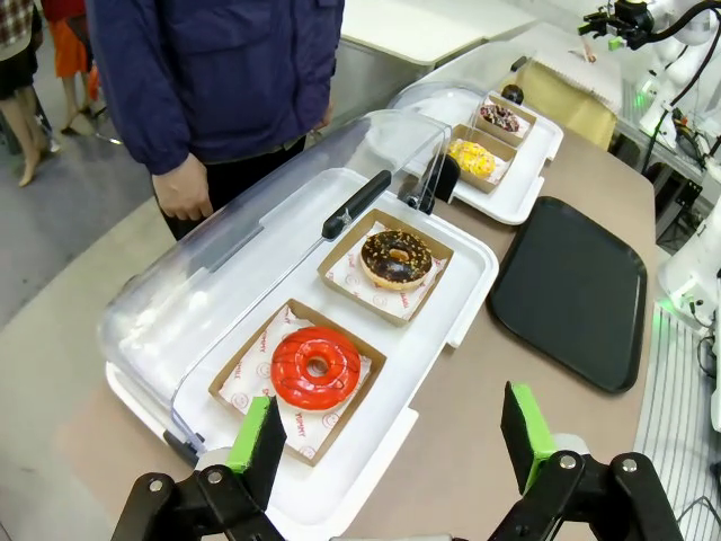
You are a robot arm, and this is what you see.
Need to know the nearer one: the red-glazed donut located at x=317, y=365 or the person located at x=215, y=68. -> That would be the red-glazed donut.
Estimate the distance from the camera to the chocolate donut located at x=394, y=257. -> I'd say 20.6 inches.
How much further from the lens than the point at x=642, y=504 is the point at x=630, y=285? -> Estimated 21.7 inches.
